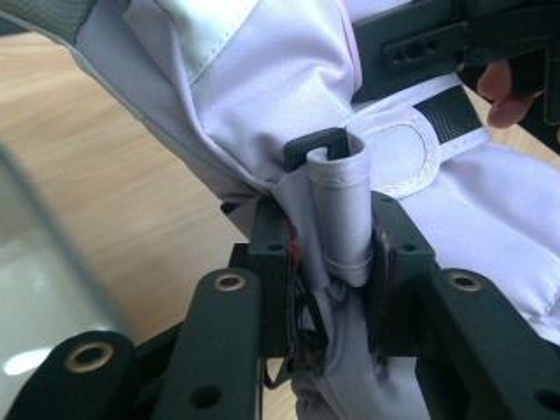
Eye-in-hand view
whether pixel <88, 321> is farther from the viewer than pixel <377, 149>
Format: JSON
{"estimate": true}
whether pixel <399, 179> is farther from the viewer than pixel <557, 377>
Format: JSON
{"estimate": true}
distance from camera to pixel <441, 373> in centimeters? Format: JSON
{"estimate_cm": 7.0}
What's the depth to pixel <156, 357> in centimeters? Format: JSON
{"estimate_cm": 6.9}
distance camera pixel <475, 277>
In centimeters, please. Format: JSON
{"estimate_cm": 7.1}
